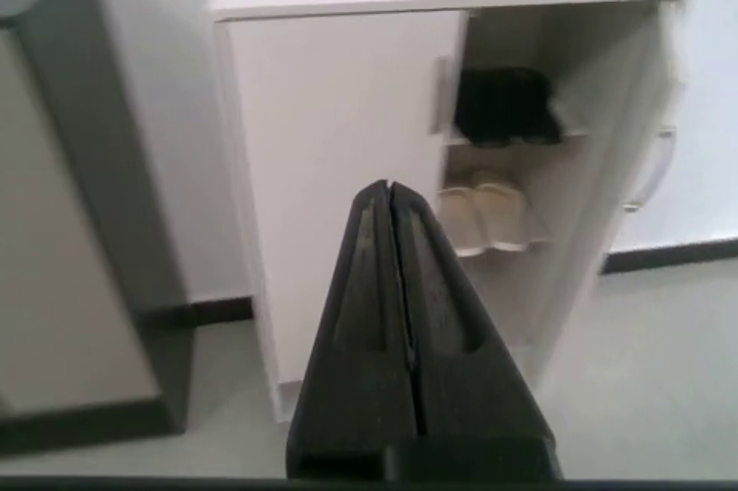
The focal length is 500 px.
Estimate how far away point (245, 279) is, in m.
1.012
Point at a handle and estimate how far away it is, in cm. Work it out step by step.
Location: (444, 91)
Opposite edges: (441, 133), (445, 56)
Size in pixels = √((445 − 441)² + (133 − 56)²) = 77 px
Physical size ≈ 8.5 cm
Depth = focal length × physical size ÷ size in pixels = 500 × 8.5 ÷ 77 = 55.2 cm
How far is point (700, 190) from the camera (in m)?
1.097
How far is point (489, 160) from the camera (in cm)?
91.8
